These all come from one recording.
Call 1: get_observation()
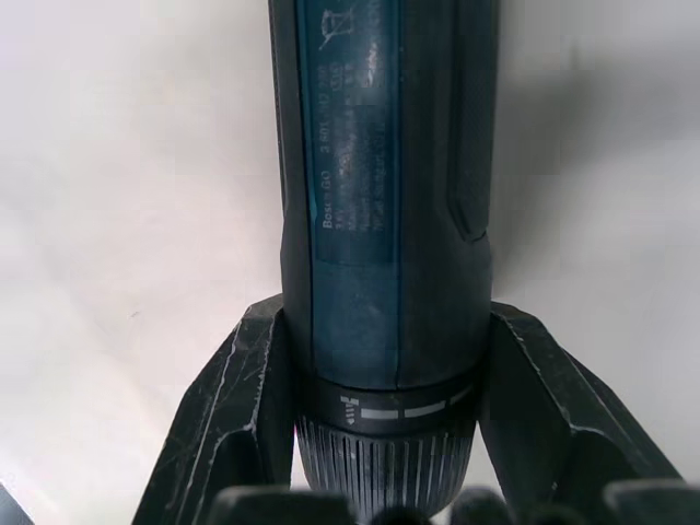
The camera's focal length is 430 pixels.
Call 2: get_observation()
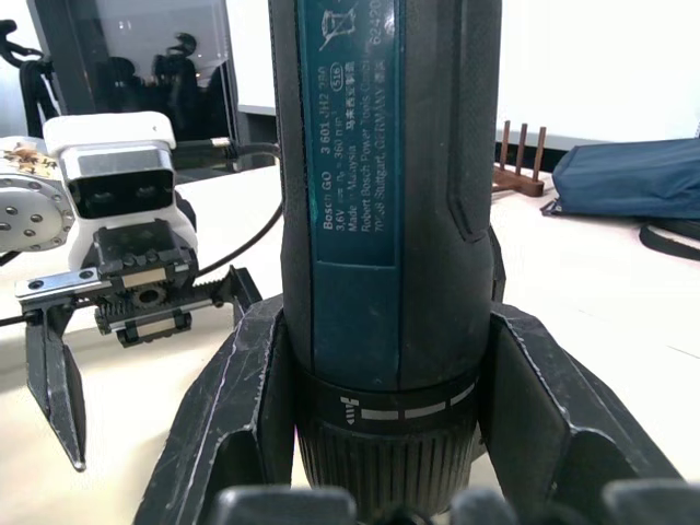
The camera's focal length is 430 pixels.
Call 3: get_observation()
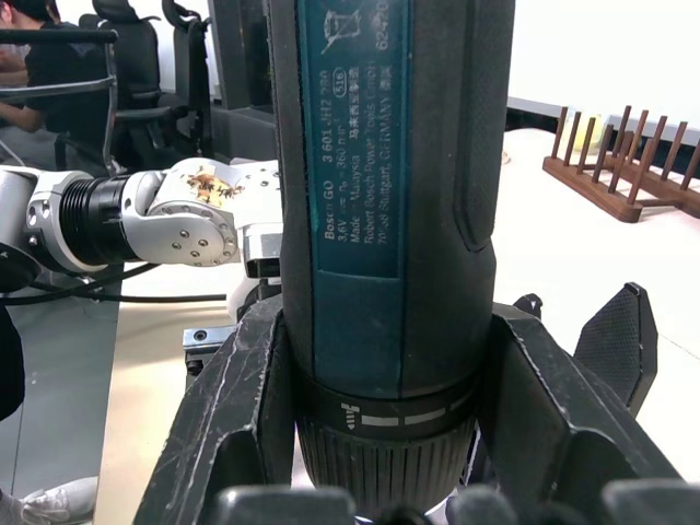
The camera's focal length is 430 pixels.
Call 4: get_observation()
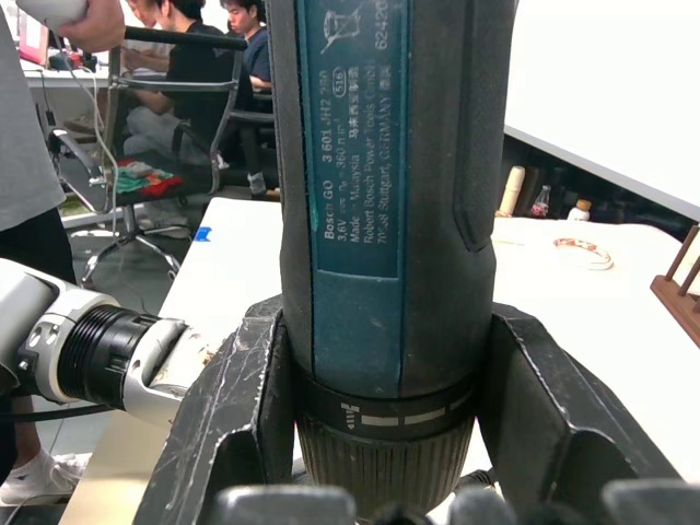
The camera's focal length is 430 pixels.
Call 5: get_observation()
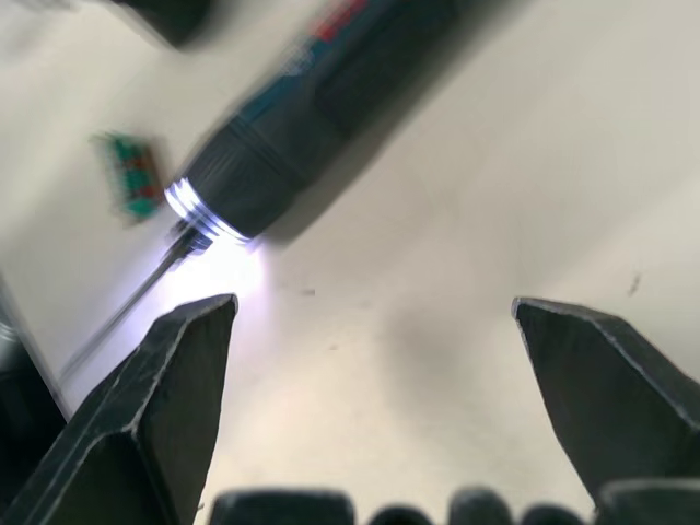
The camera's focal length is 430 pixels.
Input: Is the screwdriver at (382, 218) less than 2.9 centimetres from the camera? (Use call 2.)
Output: Nope
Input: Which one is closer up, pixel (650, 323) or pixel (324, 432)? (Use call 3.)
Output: Pixel (324, 432)
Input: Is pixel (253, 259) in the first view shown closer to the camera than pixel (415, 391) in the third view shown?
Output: Nope
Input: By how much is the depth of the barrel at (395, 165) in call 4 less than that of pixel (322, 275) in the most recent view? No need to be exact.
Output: 10 centimetres
